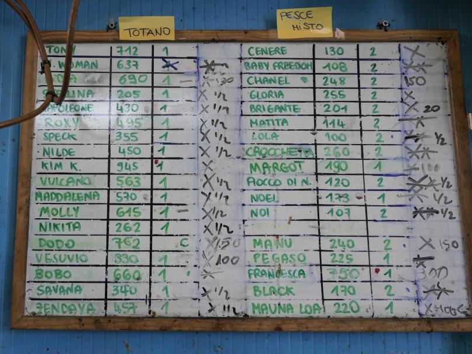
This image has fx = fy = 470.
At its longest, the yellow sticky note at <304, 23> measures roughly 8 cm.
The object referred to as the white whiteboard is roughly 57 cm long.
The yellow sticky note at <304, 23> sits 65 cm from the camera.
